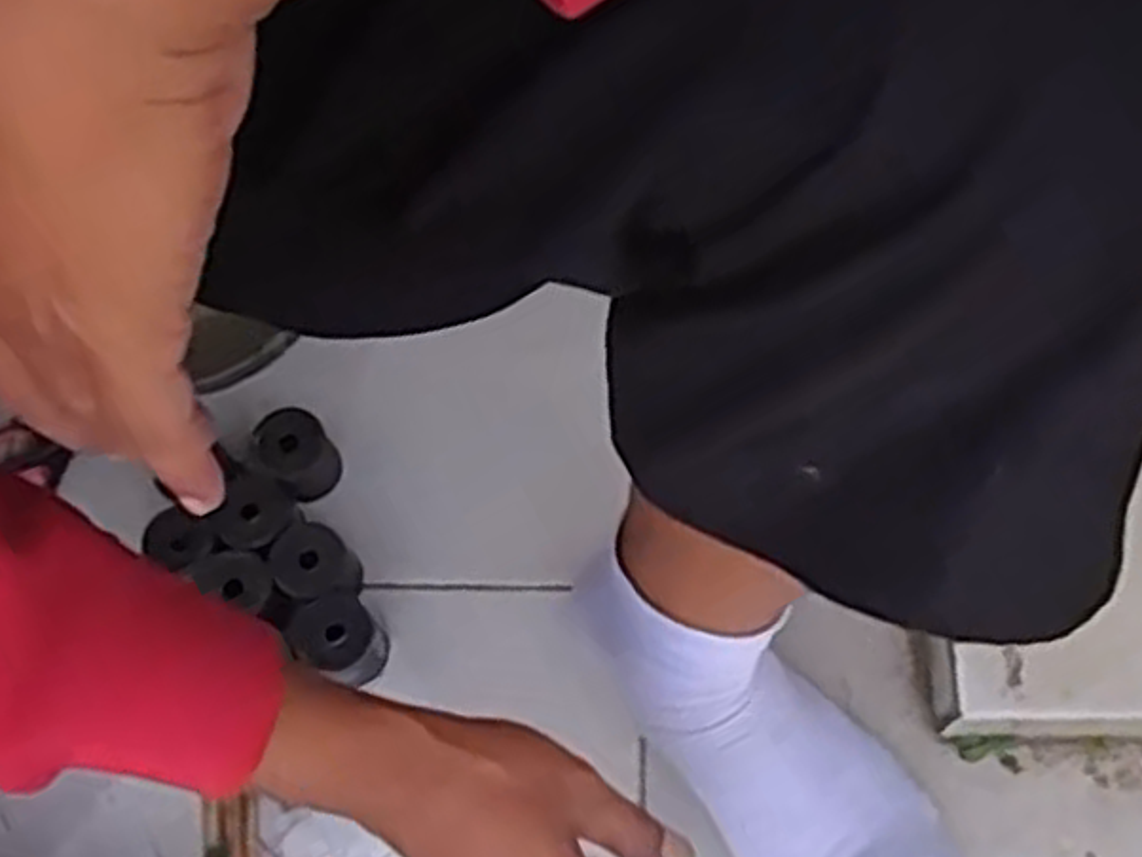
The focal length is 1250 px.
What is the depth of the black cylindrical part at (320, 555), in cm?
73.6
